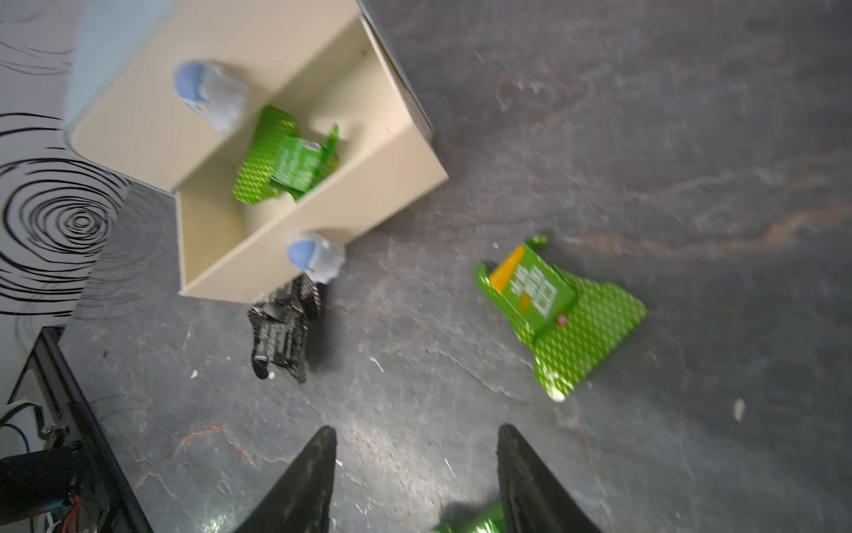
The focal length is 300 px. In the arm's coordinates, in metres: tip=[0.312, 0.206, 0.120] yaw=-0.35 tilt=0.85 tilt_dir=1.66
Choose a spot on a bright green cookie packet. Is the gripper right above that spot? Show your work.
Bright green cookie packet: at (572, 317)
Spot straight below the gripper: (494, 397)
Gap right in the picture ≈ 0.050 m
Gap up in the picture ≈ 0.043 m
Picture right, in the arm's axes = (cos(yaw), sin(yaw)) = (cos(-0.35), sin(-0.35)) = (0.939, -0.343)
Picture up, in the arm's axes = (-sin(yaw), cos(yaw)) = (0.343, 0.939)
Move = gap right × picture right + gap up × picture up = 0.050 × (0.939, -0.343) + 0.043 × (0.343, 0.939) = (0.062, 0.023) m
Target = tip + move = (0.312, 0.206) + (0.062, 0.023) = (0.374, 0.229) m
Distance to move = √(0.062² + 0.023²) = 0.066 m
Lined up (within 0.02 m)? 0.066 ≥ 0.02, so no
